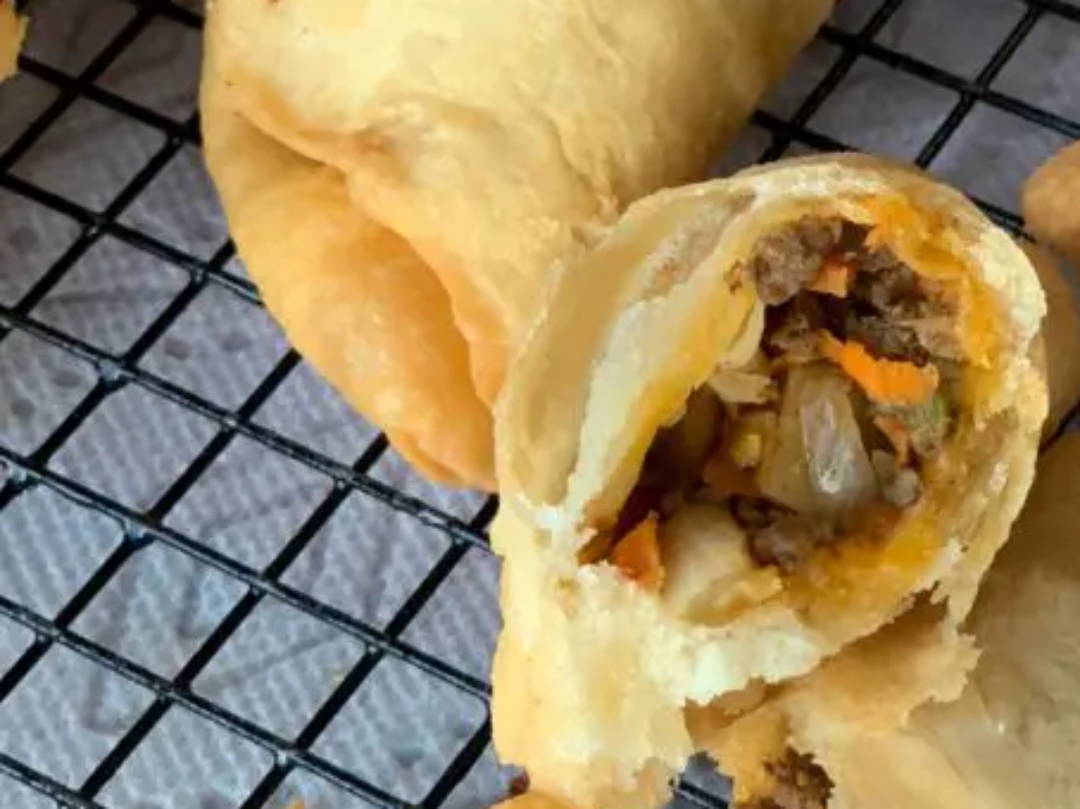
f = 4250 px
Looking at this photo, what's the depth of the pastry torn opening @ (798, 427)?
The depth is 397 millimeters.
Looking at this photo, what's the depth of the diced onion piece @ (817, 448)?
The depth is 397 millimeters.
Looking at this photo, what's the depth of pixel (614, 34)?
The depth is 436 millimeters.
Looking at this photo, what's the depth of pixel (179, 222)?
The depth is 479 millimeters.
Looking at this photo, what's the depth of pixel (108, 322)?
The depth is 474 millimeters.
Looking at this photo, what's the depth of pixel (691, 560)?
The depth is 392 millimeters.
